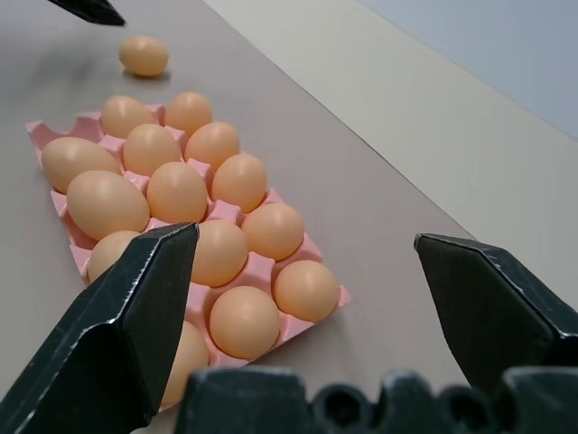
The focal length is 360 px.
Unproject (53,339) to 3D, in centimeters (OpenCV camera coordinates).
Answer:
(-3.6, 1.9, 5.4)

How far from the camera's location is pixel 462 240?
86 millimetres

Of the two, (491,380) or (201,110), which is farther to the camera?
(201,110)

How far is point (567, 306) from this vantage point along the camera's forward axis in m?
0.06

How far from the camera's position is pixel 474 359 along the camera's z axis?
0.07 meters

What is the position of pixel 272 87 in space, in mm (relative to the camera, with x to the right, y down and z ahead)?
(-15, -161, 444)

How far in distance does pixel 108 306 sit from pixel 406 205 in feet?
1.04

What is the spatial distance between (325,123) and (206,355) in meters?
0.31

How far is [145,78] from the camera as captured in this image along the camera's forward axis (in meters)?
0.39

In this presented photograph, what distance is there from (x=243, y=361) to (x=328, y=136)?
0.28 meters

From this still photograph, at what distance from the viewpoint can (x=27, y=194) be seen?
10.09 inches

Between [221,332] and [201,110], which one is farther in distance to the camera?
[201,110]

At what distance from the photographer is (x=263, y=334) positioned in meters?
0.19

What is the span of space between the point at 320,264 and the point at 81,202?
14.5 centimetres

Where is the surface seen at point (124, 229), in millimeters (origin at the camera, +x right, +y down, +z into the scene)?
(-94, 7, 208)

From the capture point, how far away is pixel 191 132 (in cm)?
30.2

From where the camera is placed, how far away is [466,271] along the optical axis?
7.7 centimetres

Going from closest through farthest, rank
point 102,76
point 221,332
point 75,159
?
point 221,332
point 75,159
point 102,76

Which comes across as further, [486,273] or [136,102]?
[136,102]

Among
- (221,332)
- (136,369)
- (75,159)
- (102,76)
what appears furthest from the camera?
(102,76)

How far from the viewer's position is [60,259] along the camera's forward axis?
23.0 cm

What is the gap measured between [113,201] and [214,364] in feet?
0.36

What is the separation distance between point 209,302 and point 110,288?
14.4 centimetres
